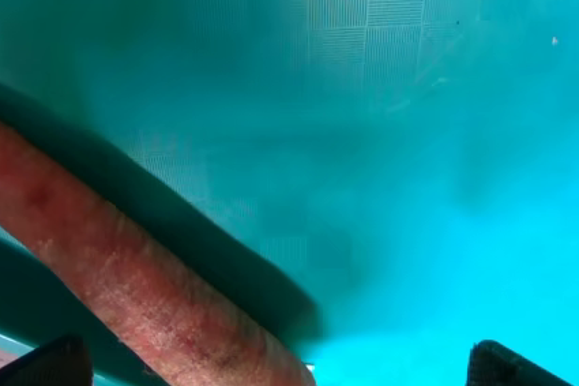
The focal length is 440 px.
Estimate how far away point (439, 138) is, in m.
0.112
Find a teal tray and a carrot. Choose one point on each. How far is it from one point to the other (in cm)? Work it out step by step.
Teal tray: pixel (398, 131), depth ≈ 10.9 cm
Carrot: pixel (199, 341), depth ≈ 10.0 cm
Difference in the image plane ≈ 6.8 cm
Depth difference = 10.9 − 10.0 = 0.9 cm
Straight-line distance = √(difference in the image plane² + depth difference²) = √(6.8² + 0.9²) = 6.9 cm
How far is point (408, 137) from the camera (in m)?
0.111
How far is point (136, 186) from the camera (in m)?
0.104
